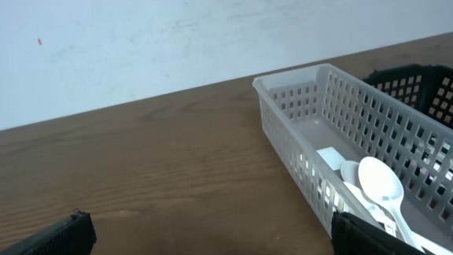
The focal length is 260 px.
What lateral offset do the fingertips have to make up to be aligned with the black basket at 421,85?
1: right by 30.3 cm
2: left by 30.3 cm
1

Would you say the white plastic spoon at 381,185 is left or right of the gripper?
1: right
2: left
1

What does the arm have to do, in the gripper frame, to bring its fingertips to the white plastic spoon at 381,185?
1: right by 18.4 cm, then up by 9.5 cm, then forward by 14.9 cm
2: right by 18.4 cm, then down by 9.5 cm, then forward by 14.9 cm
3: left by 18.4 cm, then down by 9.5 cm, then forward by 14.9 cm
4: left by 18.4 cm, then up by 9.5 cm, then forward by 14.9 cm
2

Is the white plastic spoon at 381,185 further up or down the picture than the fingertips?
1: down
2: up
2

